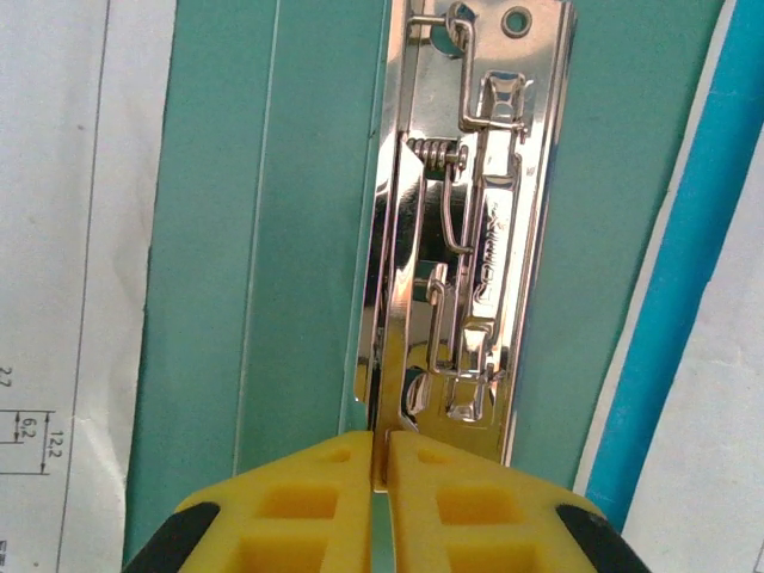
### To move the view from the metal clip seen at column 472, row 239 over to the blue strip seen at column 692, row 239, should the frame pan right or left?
right

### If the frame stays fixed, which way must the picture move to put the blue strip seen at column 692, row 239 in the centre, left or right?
left

